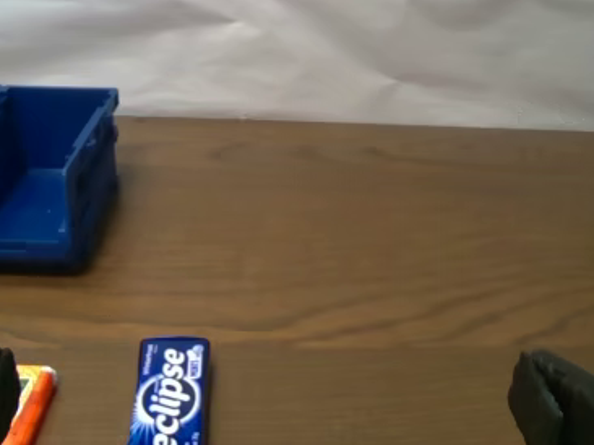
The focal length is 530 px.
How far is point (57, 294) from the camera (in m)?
0.355
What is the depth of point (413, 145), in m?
0.602
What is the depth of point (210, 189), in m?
0.486
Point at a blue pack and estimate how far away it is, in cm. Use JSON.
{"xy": [167, 408], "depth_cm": 25.8}
